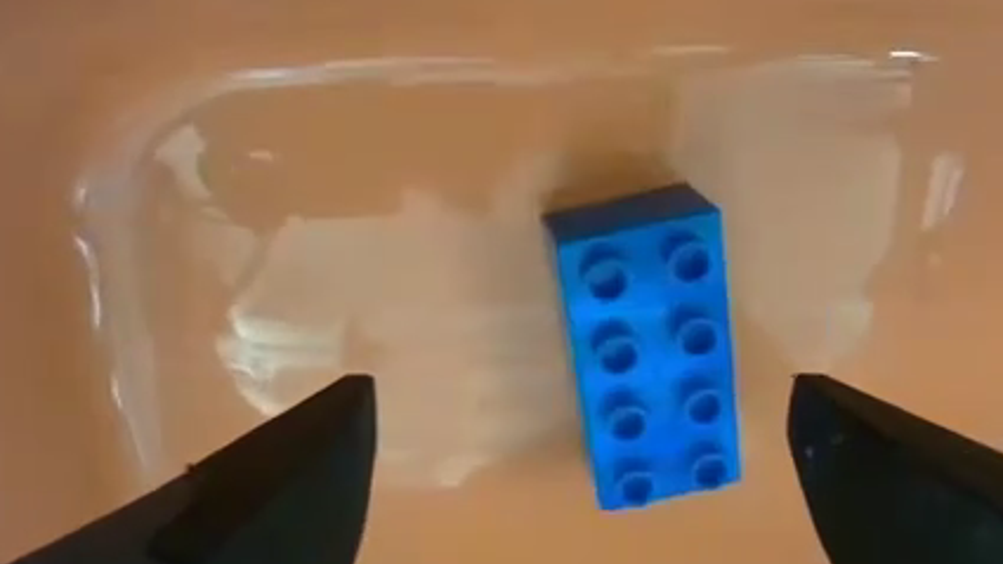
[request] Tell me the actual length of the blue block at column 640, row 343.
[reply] 2.7 inches
